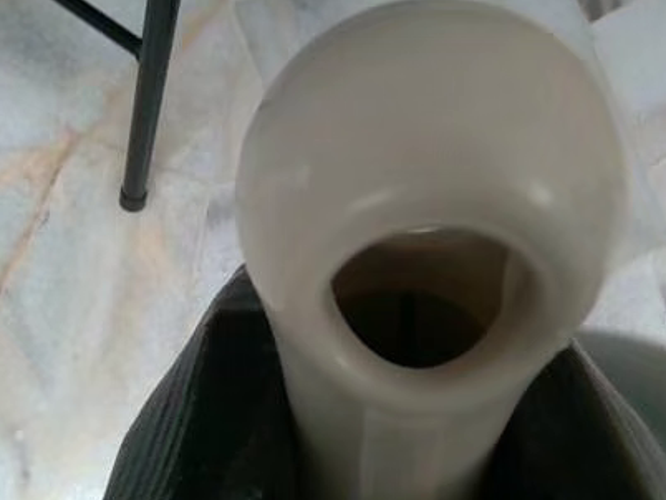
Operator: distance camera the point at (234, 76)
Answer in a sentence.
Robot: From the viewpoint of this photo, the point at (234, 76) is 65.4 cm away.
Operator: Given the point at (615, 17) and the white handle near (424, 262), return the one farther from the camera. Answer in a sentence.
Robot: Of the point at (615, 17) and the white handle near (424, 262), the one with the larger depth is the point at (615, 17).
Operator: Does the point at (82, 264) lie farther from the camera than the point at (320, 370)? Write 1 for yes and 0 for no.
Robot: 1
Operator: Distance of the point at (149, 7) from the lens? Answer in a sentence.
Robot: Along the camera's viewing axis, the point at (149, 7) is 44.5 cm out.
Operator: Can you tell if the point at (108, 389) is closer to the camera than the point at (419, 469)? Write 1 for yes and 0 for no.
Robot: 0
